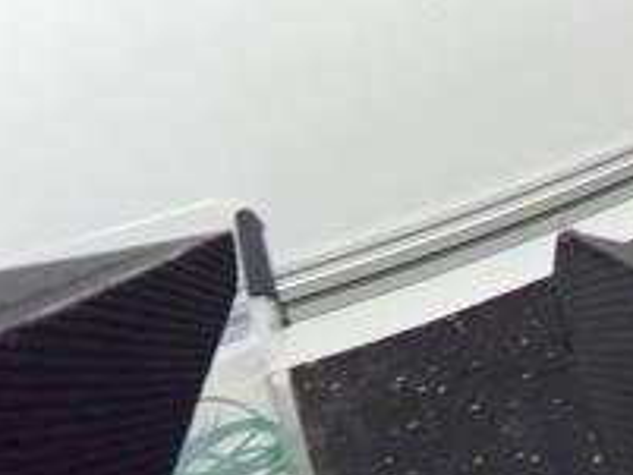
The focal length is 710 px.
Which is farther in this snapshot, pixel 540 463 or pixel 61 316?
pixel 540 463

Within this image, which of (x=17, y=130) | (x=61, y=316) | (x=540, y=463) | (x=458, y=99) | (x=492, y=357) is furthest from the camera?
(x=458, y=99)

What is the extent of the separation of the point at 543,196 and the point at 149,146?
360 mm

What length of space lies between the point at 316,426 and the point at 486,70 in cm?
35.0

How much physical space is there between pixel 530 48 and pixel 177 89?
32.3 centimetres

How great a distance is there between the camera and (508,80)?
24.93 inches

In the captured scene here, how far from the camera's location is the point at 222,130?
2.008 ft

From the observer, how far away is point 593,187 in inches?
25.54

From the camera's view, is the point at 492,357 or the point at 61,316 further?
the point at 492,357

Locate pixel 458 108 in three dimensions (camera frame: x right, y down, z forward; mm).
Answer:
(130, -117, 637)

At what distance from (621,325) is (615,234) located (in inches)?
22.81

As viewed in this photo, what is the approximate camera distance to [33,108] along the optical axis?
579mm

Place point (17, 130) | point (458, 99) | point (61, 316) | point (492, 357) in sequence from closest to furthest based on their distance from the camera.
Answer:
point (61, 316)
point (492, 357)
point (17, 130)
point (458, 99)

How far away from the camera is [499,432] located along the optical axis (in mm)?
444

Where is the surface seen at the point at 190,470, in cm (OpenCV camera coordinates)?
(-6.7, 12.6, 36.4)

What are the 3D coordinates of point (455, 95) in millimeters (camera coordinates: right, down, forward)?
(126, -127, 631)

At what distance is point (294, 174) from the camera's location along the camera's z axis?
64.1cm

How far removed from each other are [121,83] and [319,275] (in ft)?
0.785

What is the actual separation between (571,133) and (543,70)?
0.076m

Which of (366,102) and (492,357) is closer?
(492,357)

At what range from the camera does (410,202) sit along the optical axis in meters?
0.672

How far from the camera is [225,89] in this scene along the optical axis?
59.6cm

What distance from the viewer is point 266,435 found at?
1.182 ft
